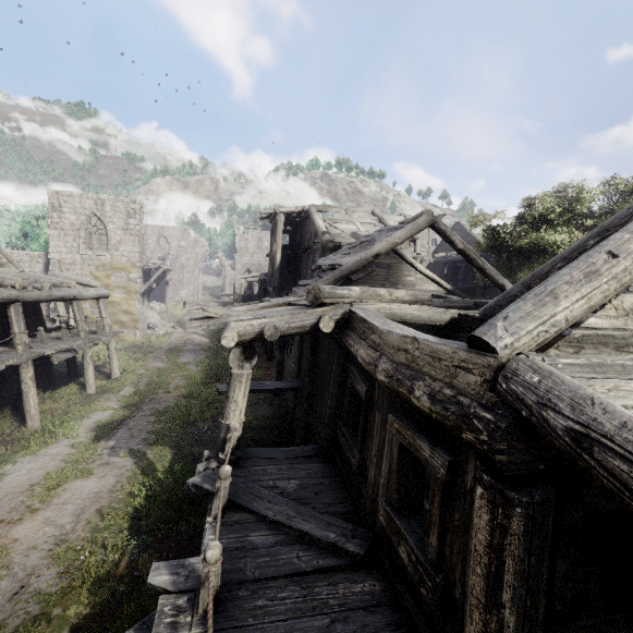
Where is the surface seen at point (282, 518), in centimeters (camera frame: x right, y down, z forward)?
(-51, 302, 514)

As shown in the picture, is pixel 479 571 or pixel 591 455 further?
pixel 479 571

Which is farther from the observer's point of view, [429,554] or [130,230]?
[130,230]

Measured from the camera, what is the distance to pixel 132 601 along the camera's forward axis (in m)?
6.03

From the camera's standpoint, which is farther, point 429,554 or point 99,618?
point 99,618

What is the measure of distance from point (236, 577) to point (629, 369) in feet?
15.4

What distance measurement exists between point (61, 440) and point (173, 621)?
10.6 metres

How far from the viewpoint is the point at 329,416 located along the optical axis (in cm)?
717

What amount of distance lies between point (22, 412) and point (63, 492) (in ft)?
26.6

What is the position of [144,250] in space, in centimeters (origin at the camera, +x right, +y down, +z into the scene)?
(-1500, -575, 3069)

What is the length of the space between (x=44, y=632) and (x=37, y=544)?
2305 mm

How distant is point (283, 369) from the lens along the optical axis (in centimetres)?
1638

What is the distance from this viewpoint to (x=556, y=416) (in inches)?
86.4

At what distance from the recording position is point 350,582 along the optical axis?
419cm

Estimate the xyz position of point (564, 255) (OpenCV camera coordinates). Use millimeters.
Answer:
(3889, -950, 5445)

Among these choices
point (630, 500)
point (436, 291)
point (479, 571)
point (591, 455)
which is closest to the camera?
point (630, 500)

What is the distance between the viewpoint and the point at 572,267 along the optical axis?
308 cm

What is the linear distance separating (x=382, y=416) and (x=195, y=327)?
4.28m

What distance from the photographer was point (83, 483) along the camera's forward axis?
30.3 ft

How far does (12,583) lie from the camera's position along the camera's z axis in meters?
6.13

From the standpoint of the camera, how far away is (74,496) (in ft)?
28.3

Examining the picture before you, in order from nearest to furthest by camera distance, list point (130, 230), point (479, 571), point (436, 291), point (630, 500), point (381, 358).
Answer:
point (630, 500) → point (479, 571) → point (381, 358) → point (436, 291) → point (130, 230)

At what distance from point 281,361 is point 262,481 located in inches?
420
